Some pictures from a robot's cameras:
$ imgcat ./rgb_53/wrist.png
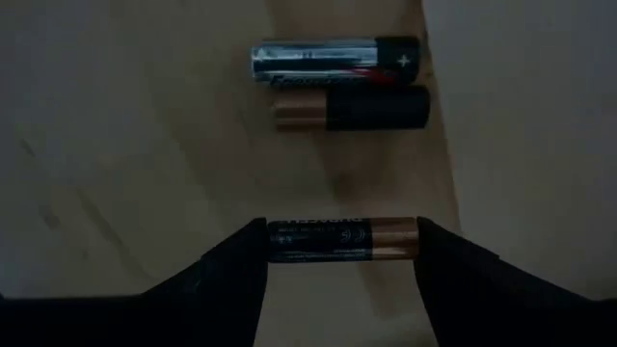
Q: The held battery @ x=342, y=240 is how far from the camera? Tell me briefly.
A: 3.5 inches or so.
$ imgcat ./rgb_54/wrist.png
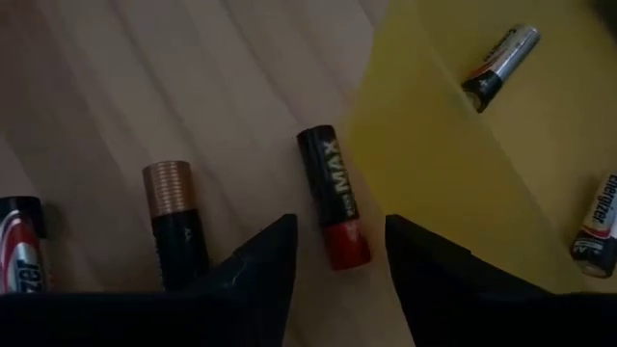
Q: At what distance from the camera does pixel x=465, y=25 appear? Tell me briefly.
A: Pixel x=465, y=25 sits about 5.7 inches away.
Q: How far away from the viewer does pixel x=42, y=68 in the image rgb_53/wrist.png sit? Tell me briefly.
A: Roughly 4.0 inches from the viewpoint.
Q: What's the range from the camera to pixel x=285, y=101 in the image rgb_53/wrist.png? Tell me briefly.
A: Looks like 3.7 inches.
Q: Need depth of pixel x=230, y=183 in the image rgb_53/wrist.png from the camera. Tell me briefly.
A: About 4.6 inches from the camera.
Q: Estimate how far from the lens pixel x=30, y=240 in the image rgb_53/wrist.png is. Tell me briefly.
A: The camera is 5.0 inches from pixel x=30, y=240 in the image rgb_53/wrist.png.
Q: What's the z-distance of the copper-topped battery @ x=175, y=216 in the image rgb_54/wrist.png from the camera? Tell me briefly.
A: Around 3.7 inches.
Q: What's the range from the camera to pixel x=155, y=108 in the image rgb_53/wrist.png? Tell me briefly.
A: 4.2 inches.
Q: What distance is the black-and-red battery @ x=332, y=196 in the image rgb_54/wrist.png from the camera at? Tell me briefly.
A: It's about 4.1 inches away.
